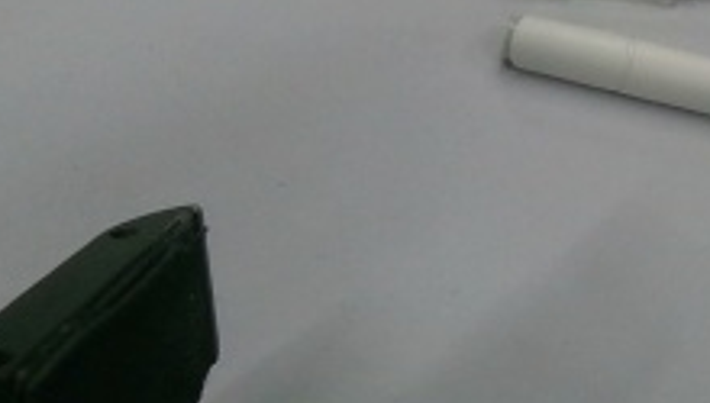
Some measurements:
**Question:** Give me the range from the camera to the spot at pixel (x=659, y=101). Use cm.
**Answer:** 15.3

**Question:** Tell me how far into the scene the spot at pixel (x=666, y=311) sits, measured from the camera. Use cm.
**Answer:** 12.9

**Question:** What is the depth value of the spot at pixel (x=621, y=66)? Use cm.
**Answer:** 15.1

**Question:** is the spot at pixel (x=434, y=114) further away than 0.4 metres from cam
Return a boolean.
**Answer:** false

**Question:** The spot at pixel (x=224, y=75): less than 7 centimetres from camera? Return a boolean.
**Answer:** false

